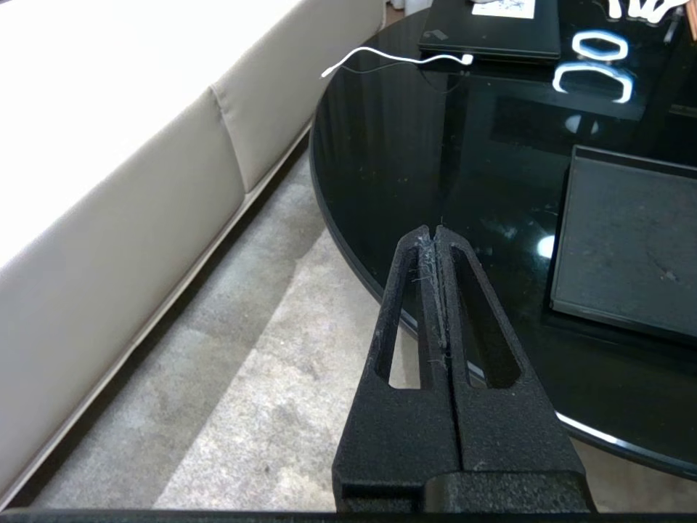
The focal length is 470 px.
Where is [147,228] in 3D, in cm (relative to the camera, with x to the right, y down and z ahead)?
(-31.8, -5.2, 78.8)

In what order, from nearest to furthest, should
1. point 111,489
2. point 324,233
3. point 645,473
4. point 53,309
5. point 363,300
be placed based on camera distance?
1. point 53,309
2. point 645,473
3. point 111,489
4. point 363,300
5. point 324,233

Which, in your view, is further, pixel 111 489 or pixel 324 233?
pixel 324 233

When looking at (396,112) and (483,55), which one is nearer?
(396,112)

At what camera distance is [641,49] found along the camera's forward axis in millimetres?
758

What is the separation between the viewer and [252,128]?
999 millimetres

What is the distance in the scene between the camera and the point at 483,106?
0.68m

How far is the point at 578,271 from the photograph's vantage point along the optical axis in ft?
1.49

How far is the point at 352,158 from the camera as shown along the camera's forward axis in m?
0.61

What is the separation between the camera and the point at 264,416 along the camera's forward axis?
2.839 feet

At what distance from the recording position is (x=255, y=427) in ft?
2.79

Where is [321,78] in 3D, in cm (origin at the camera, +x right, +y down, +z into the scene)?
(-6.6, -47.0, 124.1)

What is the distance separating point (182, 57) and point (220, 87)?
0.09m

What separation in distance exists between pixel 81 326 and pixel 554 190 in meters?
0.67

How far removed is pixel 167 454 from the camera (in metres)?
0.84

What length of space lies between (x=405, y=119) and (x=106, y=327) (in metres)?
0.55

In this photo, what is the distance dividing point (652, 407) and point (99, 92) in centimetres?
89.5

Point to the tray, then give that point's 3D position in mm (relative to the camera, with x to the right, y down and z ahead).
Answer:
[652, 255], at (310, -6, 457)
